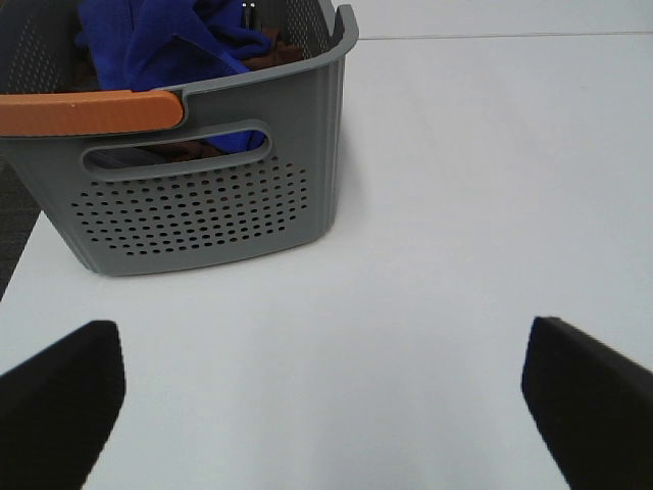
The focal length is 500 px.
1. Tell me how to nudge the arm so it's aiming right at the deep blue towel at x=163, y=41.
Left: 14.5 cm, up: 6.3 cm.
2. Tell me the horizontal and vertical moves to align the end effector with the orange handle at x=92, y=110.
Left: 12.9 cm, up: 3.0 cm.
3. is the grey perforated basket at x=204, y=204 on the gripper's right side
Nope.
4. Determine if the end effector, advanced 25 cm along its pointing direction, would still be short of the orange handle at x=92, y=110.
Nope.
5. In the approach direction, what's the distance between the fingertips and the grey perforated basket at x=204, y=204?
Roughly 25.5 cm.
